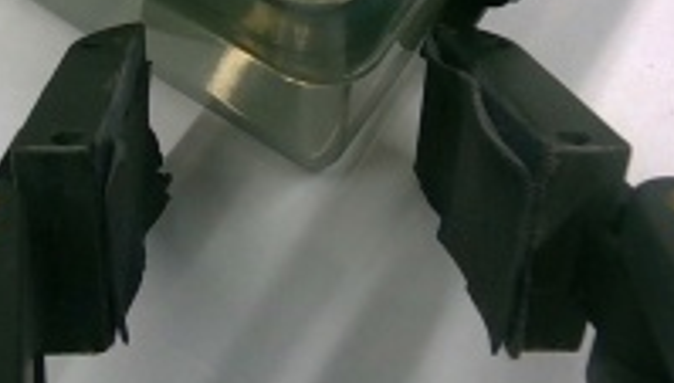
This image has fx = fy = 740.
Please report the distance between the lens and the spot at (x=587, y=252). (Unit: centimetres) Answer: 6.8cm
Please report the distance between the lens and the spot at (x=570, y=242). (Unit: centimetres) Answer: 6.8cm
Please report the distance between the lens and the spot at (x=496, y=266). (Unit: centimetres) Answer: 7.3cm
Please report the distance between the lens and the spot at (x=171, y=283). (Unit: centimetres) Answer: 10.2cm
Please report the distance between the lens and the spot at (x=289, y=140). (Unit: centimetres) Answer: 9.4cm
